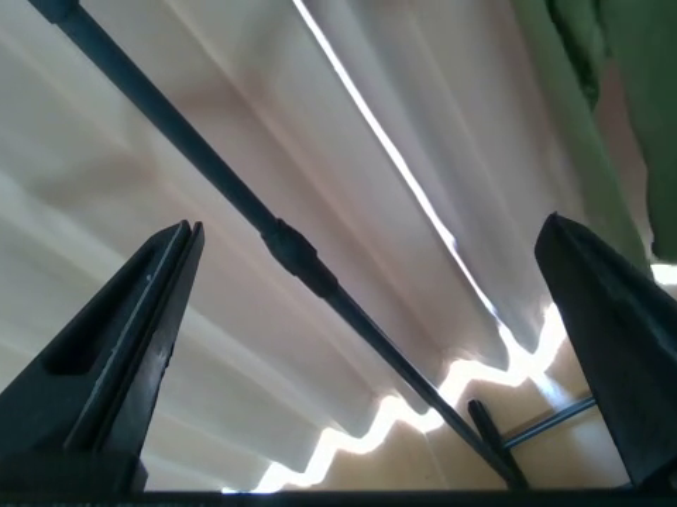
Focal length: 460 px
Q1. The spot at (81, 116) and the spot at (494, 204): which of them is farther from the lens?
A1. spot at (494, 204)

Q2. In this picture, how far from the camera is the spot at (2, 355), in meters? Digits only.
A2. 0.698

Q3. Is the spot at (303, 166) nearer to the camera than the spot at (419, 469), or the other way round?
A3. spot at (303, 166)

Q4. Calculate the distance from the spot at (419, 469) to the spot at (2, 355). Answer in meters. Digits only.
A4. 0.851

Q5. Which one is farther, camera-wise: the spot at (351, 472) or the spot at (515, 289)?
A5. spot at (351, 472)

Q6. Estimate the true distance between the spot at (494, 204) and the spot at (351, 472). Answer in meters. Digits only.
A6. 0.746

